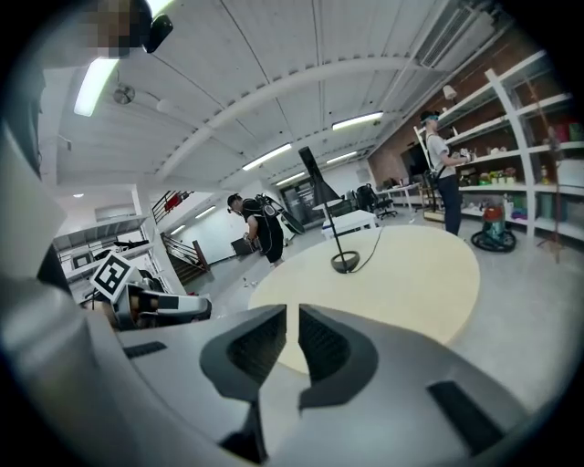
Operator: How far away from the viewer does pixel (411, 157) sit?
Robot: 257.2 centimeters.
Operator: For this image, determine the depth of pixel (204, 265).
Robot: 450.2 centimeters.
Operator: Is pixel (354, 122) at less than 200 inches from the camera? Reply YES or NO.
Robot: YES.
